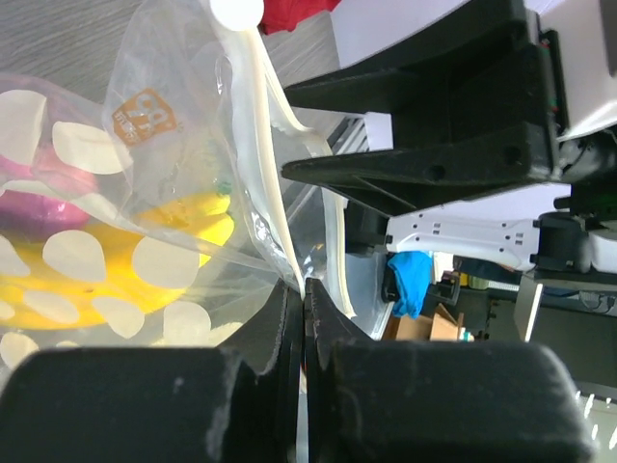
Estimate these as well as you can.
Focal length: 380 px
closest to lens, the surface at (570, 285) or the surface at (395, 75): The surface at (395, 75).
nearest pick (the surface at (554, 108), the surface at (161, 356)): The surface at (161, 356).
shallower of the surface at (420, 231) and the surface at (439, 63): The surface at (439, 63).
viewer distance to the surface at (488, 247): 501 millimetres.
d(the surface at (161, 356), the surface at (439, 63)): 194 millimetres.
